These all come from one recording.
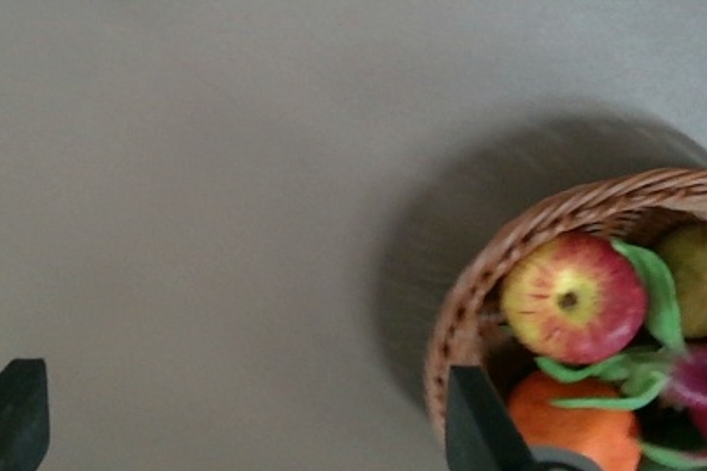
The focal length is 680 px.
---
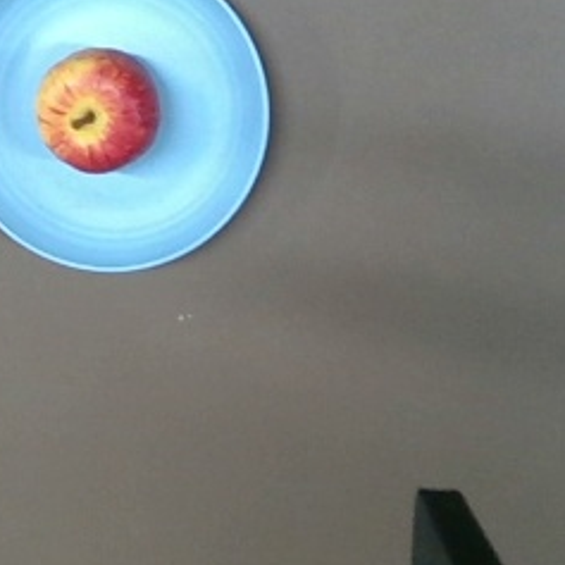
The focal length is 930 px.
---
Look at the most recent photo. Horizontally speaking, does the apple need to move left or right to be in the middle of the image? right
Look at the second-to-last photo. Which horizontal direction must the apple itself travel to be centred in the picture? left
